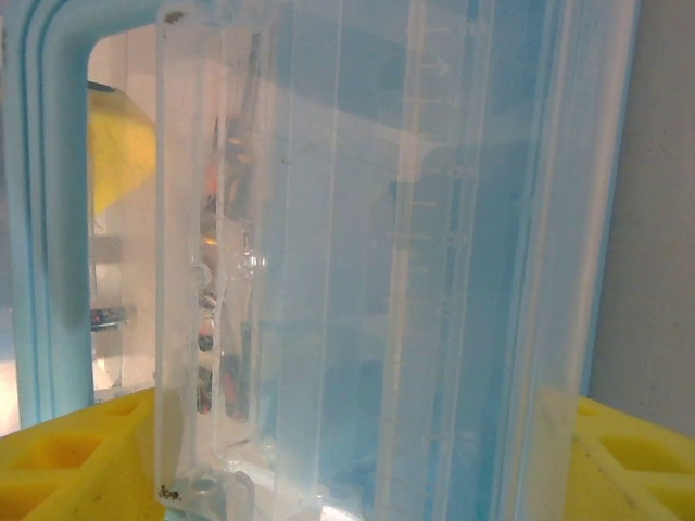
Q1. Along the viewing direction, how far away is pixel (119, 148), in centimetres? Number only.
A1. 15.2

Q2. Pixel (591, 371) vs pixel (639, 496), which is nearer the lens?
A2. pixel (639, 496)

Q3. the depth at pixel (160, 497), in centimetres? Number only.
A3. 8.5

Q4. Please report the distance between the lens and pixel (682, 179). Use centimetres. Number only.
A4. 15.2

